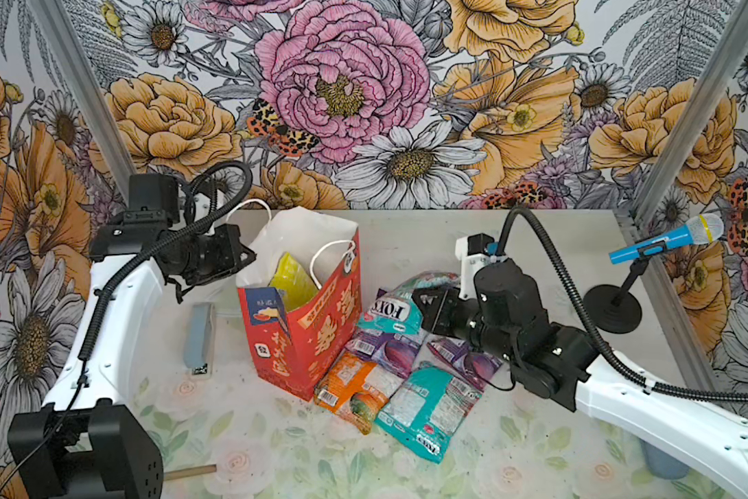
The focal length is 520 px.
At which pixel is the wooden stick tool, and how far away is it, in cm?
(196, 471), 86.6 cm
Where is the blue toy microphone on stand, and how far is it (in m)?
(610, 309), 1.049 m
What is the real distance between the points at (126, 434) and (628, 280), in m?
0.89
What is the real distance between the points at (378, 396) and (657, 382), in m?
0.50
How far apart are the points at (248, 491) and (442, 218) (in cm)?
72.1
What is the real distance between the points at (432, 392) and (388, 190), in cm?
51.6
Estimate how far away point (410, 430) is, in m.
0.88
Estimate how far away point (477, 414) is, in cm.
92.6
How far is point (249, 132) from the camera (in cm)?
110.6
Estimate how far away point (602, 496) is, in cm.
83.6
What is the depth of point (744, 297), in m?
0.95
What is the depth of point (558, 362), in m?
0.56
